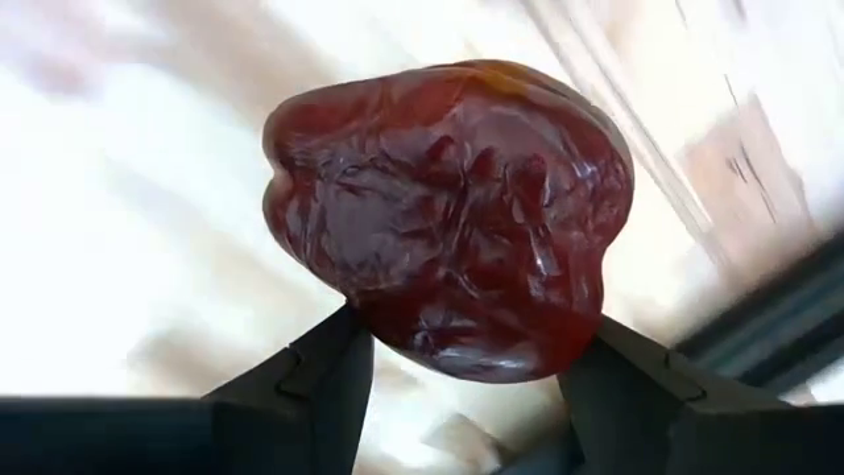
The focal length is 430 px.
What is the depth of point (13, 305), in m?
0.185
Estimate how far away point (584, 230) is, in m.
0.080
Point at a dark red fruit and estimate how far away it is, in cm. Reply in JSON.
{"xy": [449, 217], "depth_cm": 7.8}
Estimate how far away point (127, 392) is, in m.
0.214
